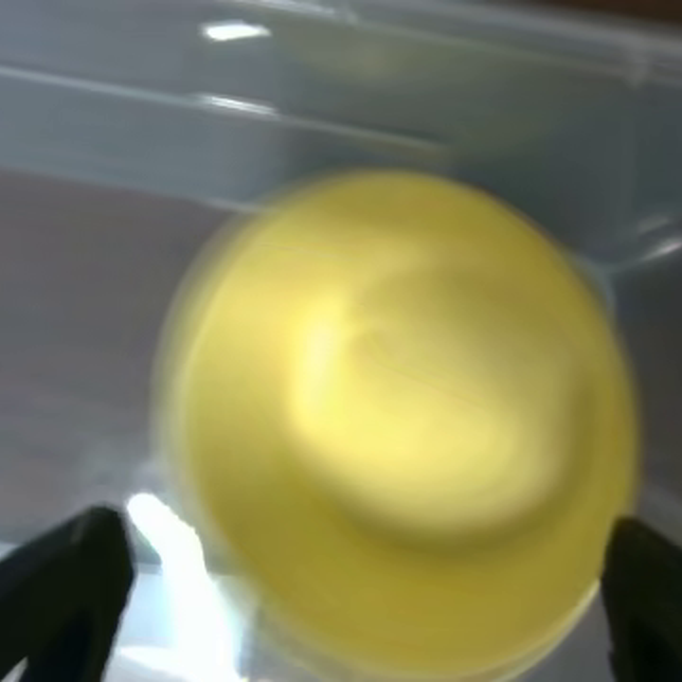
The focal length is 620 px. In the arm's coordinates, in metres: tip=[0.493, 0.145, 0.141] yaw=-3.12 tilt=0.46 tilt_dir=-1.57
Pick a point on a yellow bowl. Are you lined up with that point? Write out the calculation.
Yellow bowl: at (398, 423)
Where the gripper would land: (354, 468)
Gap right in the picture ≈ 0.012 m
Gap up in the picture ≈ 0.013 m
Picture right, in the arm's axes = (cos(yaw), sin(yaw)) = (cos(-3.12), sin(-3.12)) = (-1.000, -0.022)
Picture up, in the arm's axes = (-sin(yaw), cos(yaw)) = (0.022, -1.000)
Move = gap right × picture right + gap up × picture up = 0.012 × (-1.000, -0.022) + 0.013 × (0.022, -1.000) = (-0.012, -0.013) m
Goal = tip + move = (0.493, 0.145) + (-0.012, -0.013) = (0.481, 0.132) m
Length of the move = √((-0.012)² + (-0.013)²) = 0.018 m
Lined up (within 0.02 m)? 0.018 < 0.02, so yes
